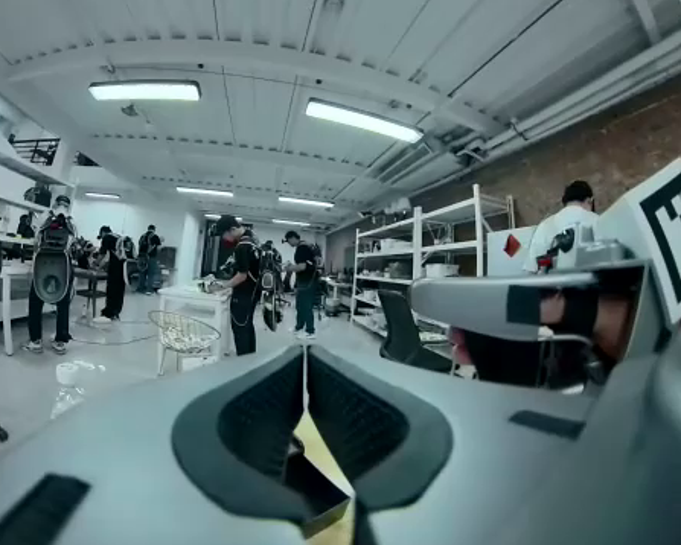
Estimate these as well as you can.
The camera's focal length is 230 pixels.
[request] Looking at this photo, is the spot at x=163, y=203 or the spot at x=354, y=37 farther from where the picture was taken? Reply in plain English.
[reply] The spot at x=163, y=203 lies farther out.
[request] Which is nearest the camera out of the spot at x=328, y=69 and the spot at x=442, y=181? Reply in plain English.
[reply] It's the spot at x=328, y=69.
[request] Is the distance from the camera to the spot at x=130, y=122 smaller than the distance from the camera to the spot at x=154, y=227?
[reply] Yes
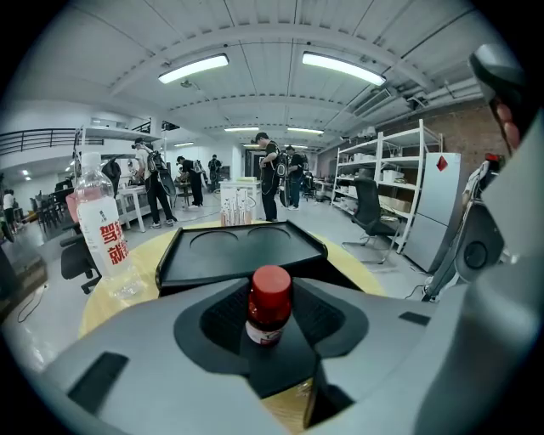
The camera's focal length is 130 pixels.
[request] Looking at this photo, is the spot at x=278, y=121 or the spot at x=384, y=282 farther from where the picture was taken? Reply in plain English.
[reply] The spot at x=278, y=121 lies farther out.
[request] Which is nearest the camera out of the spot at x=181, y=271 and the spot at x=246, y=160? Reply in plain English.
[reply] It's the spot at x=181, y=271.
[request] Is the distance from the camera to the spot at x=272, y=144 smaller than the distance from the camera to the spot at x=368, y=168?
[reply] Yes
